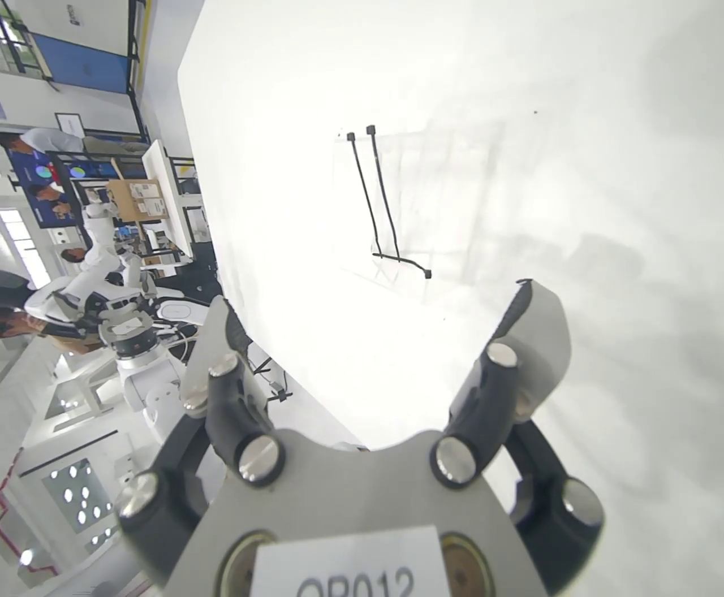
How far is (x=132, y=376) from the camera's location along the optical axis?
482 mm

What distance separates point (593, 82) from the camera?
108mm

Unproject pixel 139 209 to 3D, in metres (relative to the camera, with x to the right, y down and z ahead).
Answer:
(-1.321, -0.440, 1.458)

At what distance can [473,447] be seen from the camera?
0.060 m

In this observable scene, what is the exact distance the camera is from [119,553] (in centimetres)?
45.2

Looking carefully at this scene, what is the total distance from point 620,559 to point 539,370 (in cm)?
18.0

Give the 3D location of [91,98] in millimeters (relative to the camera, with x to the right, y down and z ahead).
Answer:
(-3666, -2481, 3317)

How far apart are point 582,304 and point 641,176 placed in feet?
0.199

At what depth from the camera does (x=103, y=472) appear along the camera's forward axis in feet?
12.788

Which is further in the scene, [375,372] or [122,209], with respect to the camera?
[122,209]

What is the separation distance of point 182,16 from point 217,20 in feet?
8.585

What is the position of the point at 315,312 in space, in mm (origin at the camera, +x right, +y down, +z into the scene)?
(-66, 37, 342)

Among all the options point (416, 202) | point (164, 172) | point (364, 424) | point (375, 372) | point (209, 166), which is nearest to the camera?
point (416, 202)

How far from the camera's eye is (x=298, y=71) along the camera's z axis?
24.1cm

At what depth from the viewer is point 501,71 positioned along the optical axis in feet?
0.425

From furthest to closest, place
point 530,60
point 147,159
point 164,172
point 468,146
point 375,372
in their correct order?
point 147,159 > point 164,172 > point 375,372 > point 468,146 > point 530,60

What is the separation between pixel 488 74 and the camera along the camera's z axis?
0.134 meters

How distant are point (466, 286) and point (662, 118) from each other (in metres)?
0.110

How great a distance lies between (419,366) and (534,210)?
0.148 m

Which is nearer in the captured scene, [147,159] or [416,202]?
[416,202]

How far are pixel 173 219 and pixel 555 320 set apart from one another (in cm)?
183.5

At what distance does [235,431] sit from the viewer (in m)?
0.065
